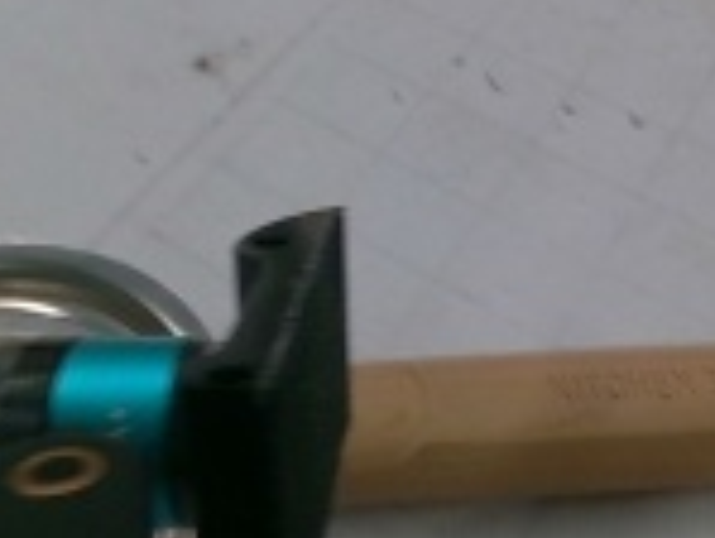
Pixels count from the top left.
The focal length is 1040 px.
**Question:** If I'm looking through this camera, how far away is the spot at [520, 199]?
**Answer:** Estimated at 193 millimetres.

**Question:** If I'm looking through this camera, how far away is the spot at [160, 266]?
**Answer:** Estimated at 180 millimetres.

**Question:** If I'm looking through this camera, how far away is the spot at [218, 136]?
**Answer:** Estimated at 198 millimetres.

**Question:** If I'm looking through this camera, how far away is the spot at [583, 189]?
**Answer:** Estimated at 195 millimetres.

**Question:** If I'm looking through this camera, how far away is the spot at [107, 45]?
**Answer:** Estimated at 211 millimetres.

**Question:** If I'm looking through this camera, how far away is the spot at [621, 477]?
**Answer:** Estimated at 150 millimetres.

